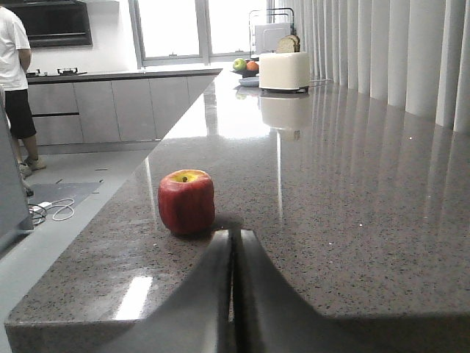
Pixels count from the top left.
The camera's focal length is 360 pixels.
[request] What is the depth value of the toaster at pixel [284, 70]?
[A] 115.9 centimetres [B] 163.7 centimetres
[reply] [B]
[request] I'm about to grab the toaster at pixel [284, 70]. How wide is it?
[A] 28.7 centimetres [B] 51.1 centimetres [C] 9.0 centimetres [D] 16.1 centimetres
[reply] [D]
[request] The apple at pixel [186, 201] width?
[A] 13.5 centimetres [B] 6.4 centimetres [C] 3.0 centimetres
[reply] [B]
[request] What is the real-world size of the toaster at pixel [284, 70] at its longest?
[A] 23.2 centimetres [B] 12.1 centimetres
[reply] [A]
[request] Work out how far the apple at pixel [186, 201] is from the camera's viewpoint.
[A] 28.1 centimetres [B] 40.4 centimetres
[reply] [B]
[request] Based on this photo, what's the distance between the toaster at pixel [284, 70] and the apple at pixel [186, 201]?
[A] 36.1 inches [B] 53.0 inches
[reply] [B]
